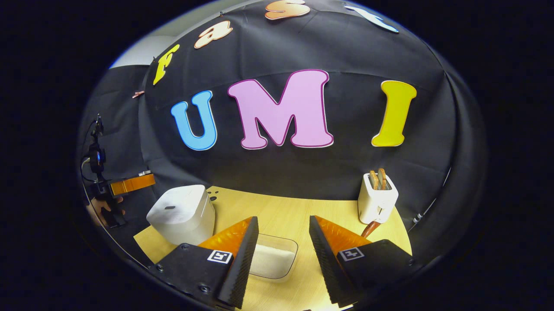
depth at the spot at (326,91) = 37.4 cm
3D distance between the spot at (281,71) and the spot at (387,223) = 74.7 cm
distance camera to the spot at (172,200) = 41.5 cm
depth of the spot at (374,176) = 45.4 cm
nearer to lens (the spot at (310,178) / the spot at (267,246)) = the spot at (267,246)
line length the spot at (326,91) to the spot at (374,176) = 40.4 cm
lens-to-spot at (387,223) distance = 36.4 cm
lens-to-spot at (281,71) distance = 36.7 cm
